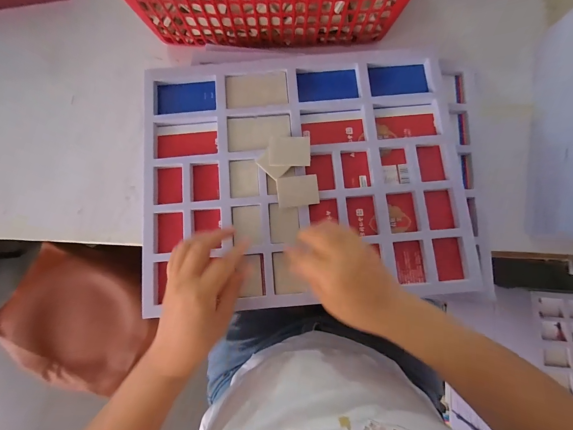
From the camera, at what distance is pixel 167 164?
358mm

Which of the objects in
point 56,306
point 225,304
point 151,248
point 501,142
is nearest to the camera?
point 225,304

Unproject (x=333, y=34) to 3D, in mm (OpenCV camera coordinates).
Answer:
(78, -298, 431)

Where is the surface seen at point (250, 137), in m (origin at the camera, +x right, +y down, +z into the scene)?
(-0.050, -0.108, 0.361)

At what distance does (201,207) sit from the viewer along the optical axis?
1.149 ft

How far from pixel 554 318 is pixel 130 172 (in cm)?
94.1

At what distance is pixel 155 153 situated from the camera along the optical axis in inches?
14.49

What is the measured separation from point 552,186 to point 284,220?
400mm

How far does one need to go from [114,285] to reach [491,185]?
80.4 centimetres

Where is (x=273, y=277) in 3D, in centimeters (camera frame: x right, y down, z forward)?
(-1.7, 8.1, 33.6)

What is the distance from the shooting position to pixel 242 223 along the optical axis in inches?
13.52

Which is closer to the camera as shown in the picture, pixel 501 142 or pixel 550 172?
pixel 550 172

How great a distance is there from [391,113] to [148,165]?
353 millimetres

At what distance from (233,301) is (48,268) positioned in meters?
0.57

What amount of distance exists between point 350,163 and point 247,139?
0.15 m

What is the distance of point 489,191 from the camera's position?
1.521ft

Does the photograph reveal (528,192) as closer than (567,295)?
Yes

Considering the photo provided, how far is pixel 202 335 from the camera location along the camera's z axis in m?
0.26

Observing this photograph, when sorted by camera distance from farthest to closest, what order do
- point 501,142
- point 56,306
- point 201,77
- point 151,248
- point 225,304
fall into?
1. point 56,306
2. point 501,142
3. point 201,77
4. point 151,248
5. point 225,304

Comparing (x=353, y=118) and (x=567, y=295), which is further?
(x=567, y=295)

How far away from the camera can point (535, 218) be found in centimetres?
39.9

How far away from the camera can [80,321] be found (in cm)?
56.8

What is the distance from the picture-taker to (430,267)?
330 millimetres
